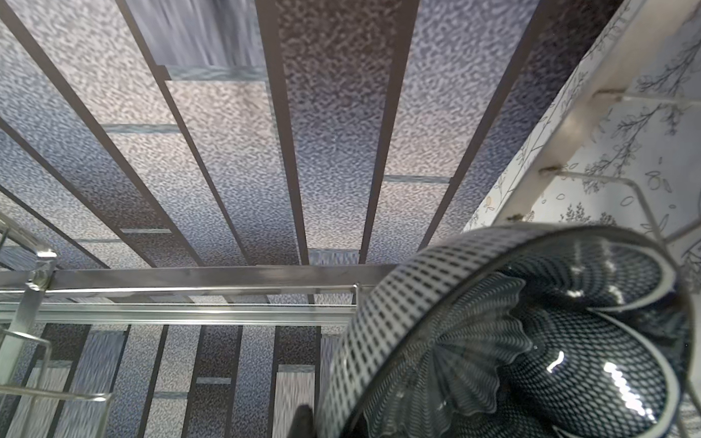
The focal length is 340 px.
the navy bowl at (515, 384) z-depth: 14.2 centimetres
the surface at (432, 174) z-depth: 36.6 centimetres
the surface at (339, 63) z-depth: 25.5 centimetres
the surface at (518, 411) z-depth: 13.8 centimetres
